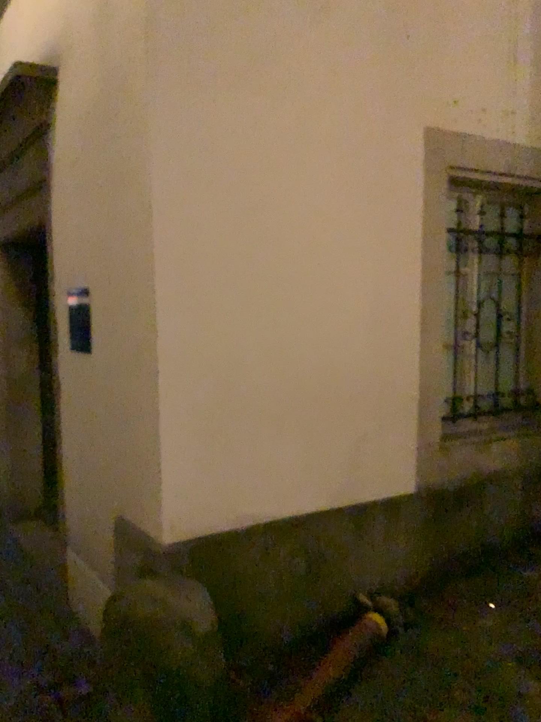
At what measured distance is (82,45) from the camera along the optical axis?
2.48 m

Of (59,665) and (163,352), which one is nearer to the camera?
(163,352)

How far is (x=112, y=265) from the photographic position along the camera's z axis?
2359 mm

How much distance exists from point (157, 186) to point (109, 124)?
48cm

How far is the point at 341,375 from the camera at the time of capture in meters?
2.42

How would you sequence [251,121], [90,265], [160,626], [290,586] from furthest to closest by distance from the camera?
[90,265] → [290,586] → [251,121] → [160,626]

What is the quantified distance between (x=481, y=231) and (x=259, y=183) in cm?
142

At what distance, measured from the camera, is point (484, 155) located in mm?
2727

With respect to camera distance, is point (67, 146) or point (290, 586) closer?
point (290, 586)

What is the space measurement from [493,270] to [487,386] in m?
0.60

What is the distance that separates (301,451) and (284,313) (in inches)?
21.3

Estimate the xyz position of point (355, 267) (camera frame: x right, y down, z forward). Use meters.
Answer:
(0.34, -0.34, 2.41)

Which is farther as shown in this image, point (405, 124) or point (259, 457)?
point (405, 124)

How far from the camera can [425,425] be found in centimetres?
271

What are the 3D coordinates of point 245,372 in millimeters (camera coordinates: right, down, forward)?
(-88, 70, 2211)

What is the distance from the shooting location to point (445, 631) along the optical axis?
7.86 ft

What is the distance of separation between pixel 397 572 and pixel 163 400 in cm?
132

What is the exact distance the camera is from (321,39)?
2238 mm

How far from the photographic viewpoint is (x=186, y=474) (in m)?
2.12

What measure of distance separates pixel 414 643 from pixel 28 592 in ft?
6.64

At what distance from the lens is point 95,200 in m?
2.45

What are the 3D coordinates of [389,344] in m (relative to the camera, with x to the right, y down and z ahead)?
(0.50, -0.04, 2.53)

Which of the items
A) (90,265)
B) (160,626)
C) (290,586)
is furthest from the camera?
(90,265)
